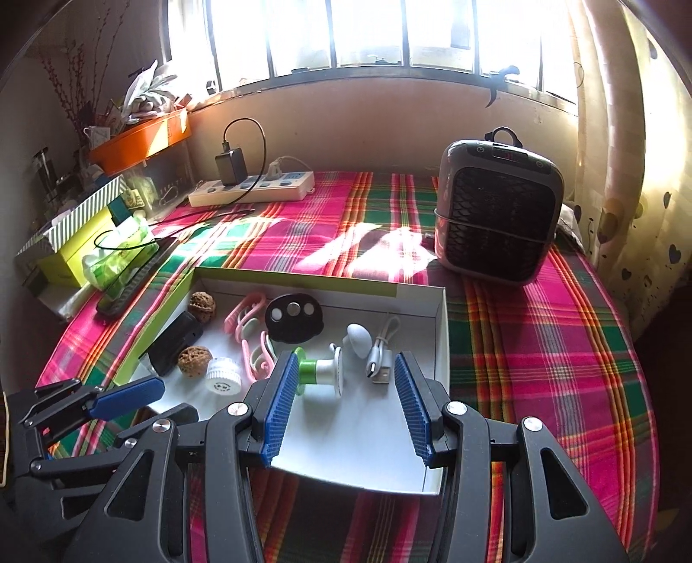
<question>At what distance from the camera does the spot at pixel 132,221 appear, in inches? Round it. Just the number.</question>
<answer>13</answer>
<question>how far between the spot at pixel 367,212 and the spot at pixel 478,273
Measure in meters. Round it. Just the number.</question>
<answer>0.19</answer>
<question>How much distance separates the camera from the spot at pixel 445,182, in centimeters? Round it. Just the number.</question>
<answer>21</answer>
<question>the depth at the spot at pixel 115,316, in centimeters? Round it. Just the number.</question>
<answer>25</answer>
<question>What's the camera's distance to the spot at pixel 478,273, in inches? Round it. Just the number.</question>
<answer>9</answer>
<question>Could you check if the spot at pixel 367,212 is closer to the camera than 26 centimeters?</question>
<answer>no</answer>
